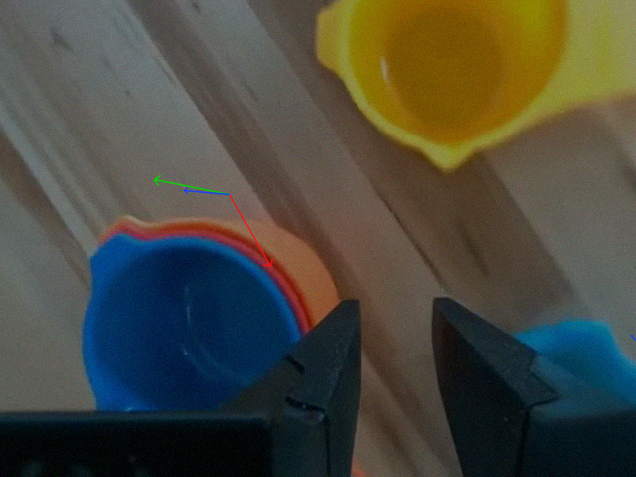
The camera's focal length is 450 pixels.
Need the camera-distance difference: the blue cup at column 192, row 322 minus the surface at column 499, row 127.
approx. 0.046 m
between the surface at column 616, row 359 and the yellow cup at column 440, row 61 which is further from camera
the yellow cup at column 440, row 61
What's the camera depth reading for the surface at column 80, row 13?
approx. 0.214 m
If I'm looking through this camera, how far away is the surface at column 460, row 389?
approx. 0.082 m
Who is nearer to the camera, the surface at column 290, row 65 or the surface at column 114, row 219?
the surface at column 290, row 65
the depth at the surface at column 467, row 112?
approx. 0.170 m
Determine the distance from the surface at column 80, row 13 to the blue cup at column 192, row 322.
approx. 0.152 m
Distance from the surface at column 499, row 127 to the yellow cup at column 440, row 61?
approx. 0.048 m
